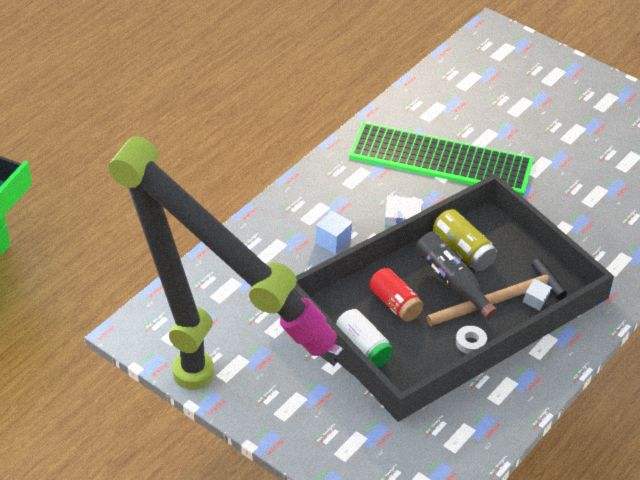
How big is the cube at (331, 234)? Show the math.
Actual size: about 8.0 cm
Opposite edges: (324, 247), (342, 217)
Apparent size = sqrt((342 - 324)^2 + (247 - 217)^2) = 35 px
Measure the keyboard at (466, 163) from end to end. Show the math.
Actual size: about 43.0 cm
Opposite edges: (356, 140), (528, 176)
Apparent size = sqrt((528 - 356)^2 + (176 - 140)^2) = 176 px
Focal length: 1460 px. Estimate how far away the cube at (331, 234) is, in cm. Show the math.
Depth = focal length * actual size / apparent size = 1460 * 8.0 / 35 = 333.7 cm
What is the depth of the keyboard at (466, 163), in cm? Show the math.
Depth = focal length * actual size / apparent size = 1460 * 43.0 / 176 = 356.7 cm
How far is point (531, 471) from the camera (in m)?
3.82
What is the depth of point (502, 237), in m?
3.39
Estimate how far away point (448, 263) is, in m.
3.21
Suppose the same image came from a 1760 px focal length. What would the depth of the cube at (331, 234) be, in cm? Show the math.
Depth = focal length * actual size / apparent size = 1760 * 8.0 / 35 = 402.3 cm
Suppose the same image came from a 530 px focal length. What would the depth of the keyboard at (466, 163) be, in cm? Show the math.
Depth = focal length * actual size / apparent size = 530 * 43.0 / 176 = 129.5 cm
